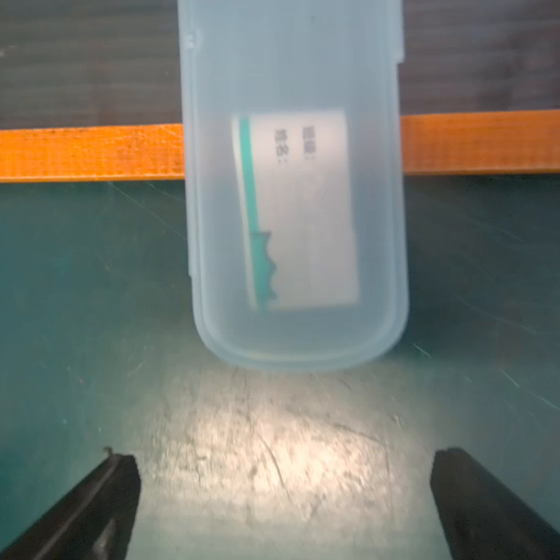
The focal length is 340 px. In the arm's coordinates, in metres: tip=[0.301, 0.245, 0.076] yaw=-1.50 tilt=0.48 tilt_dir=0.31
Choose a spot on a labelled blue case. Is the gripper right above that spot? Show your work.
Labelled blue case: pixel (292, 209)
Going straight down, the gripper lands at: (304, 410)
Error right in the image ≈ -0.003 m
Error up in the image ≈ 0.078 m
Image right, in the arm's axes = (cos(yaw), sin(yaw)) = (cos(-1.50), sin(-1.50)) = (0.071, -0.997)
Image up, in the arm's axes = (-sin(yaw), cos(yaw)) = (0.997, 0.071)
Move = error right · image right + error up · image up = -0.003 · (0.071, -0.997) + 0.078 · (0.997, 0.071) = (0.078, 0.009) m
New position = tip + move = (0.301, 0.245) + (0.078, 0.009) = (0.379, 0.254) m
Distance to move = √(0.078² + 0.009²) = 0.079 m
Lined up (within 0.02 m)? 0.079 ≥ 0.02, so no
